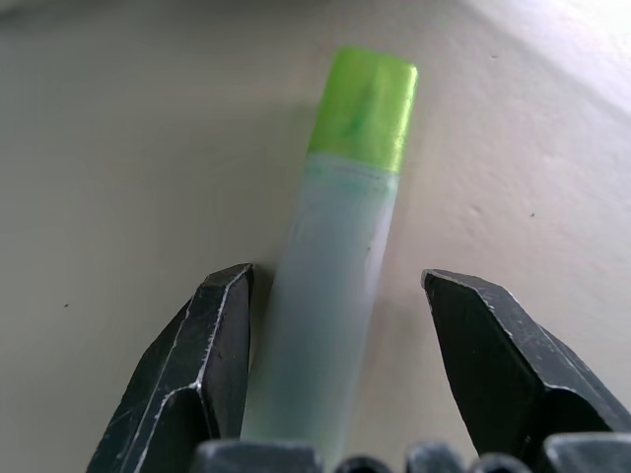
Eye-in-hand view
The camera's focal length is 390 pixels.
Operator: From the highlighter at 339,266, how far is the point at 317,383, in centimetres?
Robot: Taking depth into account, the highlighter at 339,266 and the point at 317,383 are 2.8 centimetres apart.
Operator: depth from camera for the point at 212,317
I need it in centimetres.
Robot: In camera coordinates, the point at 212,317 has a depth of 7.1 centimetres.
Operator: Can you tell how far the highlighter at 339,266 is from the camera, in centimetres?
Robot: The z-distance from the camera to the highlighter at 339,266 is 9.2 centimetres.
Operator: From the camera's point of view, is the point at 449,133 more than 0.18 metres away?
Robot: No.
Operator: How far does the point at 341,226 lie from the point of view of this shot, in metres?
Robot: From the viewpoint of this photo, the point at 341,226 is 0.093 metres away.
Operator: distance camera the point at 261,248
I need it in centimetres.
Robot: The camera sees the point at 261,248 at a depth of 10.8 centimetres.
